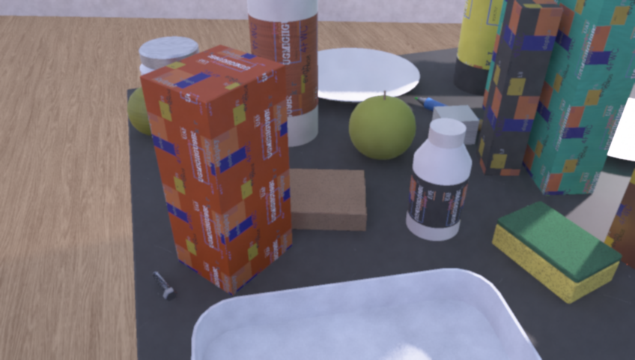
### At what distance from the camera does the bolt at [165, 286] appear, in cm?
42.4

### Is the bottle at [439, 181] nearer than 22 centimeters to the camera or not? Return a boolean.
False

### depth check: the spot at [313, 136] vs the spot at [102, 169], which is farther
spot at [102, 169]

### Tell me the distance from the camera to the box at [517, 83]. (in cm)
50.6

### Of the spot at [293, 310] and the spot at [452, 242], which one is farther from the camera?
spot at [452, 242]

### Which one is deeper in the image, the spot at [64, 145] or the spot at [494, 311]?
spot at [64, 145]

